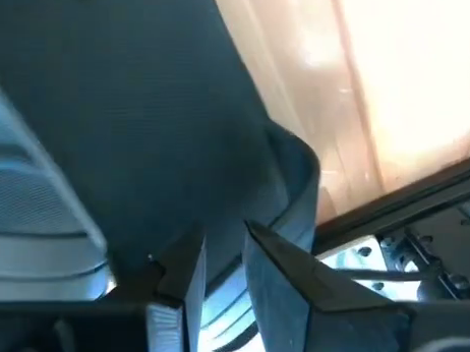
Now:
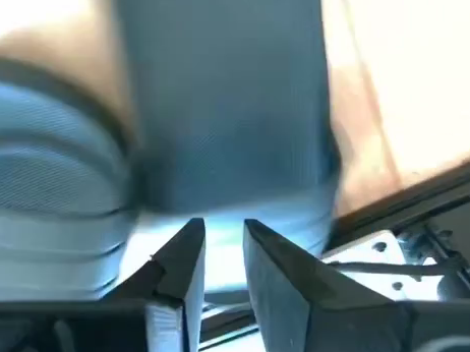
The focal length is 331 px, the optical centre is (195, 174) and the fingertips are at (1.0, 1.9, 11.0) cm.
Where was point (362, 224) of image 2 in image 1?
[346, 229]
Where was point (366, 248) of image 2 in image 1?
[351, 254]
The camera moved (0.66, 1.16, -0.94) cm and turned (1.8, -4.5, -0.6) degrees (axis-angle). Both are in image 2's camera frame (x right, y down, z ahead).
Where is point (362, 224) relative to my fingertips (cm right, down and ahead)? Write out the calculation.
Match in image 1: (346, 229)
Lens distortion: small
Corrected for the turn = (346, 229) rotated by (-1.8, 4.5, 0.6) degrees = (379, 244)
Shift in y = 244 - 224 = 20 px
Pixels from centre = 244 - 174 = 70 px
Depth = (focal length × move down - pixels from centre × move ahead) / shift = (331 × 1.16 - 70 × (-0.94)) / 20 = (383.96 - (-65.8)) / 20 = 449.76 / 20 = 22.5 cm
Right of the camera = (x - centre x) × depth / focal length = (362 - 195) × 22.5 / 331 = 11.4 cm
Down from the camera = (y - centre y) × depth / focal length = (224 - 174) × 22.5 / 331 = 3.4 cm
Offset = (right, down, depth) - fingertips = (11.4, 3.4, 22.5) - (1.0, 1.9, 11.0) = (10.4, 1.5, 11.5) cm
Between the fingers? no
